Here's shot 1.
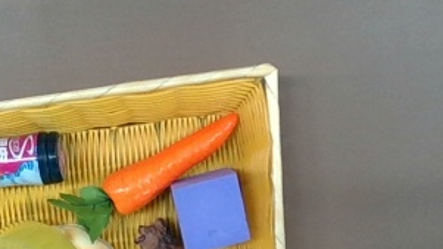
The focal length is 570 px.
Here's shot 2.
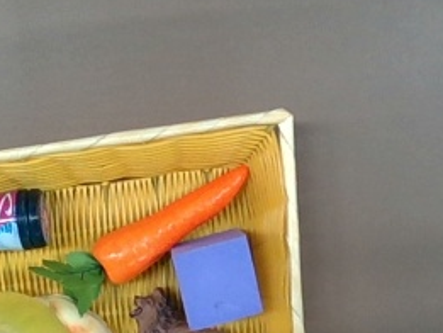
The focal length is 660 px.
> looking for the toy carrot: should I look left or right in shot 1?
Left.
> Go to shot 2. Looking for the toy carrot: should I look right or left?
Left.
